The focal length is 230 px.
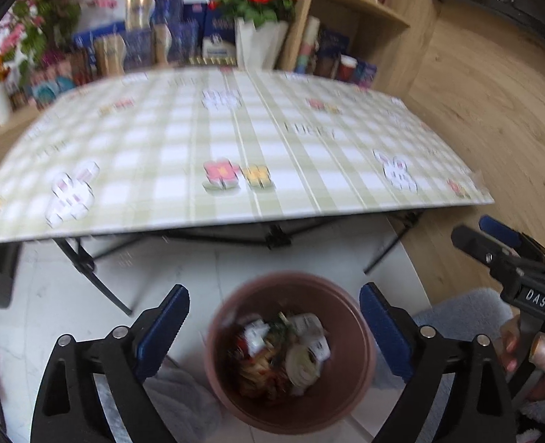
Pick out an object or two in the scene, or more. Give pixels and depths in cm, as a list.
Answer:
- brown round bin [364,349]: 30.9 cm
- round lid [300,361]: 36.5 cm

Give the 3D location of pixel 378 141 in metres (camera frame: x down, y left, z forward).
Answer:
(-0.158, -0.211, 0.395)

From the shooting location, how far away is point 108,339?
57 millimetres

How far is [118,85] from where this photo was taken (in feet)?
1.339

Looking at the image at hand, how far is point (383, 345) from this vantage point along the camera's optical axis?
7.6 centimetres

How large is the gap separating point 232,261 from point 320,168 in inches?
20.68

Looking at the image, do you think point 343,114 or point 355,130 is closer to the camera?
point 355,130

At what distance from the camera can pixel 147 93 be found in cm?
37.9

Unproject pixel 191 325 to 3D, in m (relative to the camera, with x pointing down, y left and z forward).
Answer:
(0.299, 0.236, 0.577)

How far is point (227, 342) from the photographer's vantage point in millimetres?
394

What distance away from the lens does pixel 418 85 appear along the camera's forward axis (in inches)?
26.43

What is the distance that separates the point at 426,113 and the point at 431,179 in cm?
56.7

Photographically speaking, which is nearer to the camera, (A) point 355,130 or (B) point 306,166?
(B) point 306,166

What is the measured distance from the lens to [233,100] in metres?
0.388

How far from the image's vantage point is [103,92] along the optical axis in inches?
15.03

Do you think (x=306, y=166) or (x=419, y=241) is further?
(x=419, y=241)

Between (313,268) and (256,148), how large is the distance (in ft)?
1.872

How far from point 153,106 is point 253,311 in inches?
17.21
